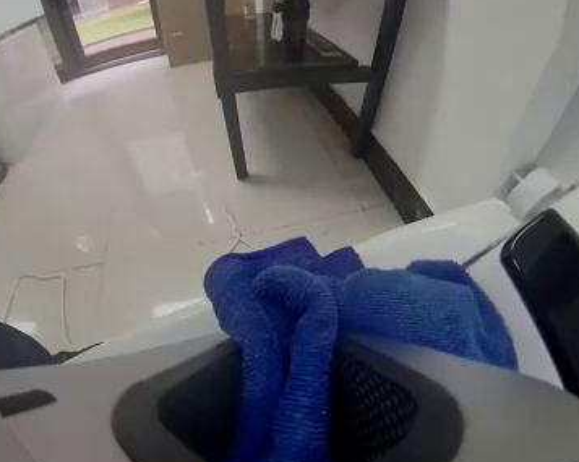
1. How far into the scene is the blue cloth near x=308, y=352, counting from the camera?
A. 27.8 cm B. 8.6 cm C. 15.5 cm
B
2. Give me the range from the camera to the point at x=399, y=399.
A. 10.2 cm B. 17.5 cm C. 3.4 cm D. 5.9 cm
D
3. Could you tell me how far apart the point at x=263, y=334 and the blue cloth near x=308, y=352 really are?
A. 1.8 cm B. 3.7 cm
A
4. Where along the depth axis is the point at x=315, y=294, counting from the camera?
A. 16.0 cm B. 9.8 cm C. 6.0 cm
B
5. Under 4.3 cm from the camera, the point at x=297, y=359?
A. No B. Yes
A
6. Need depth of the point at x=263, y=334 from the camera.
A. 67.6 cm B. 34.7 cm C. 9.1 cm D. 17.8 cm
C
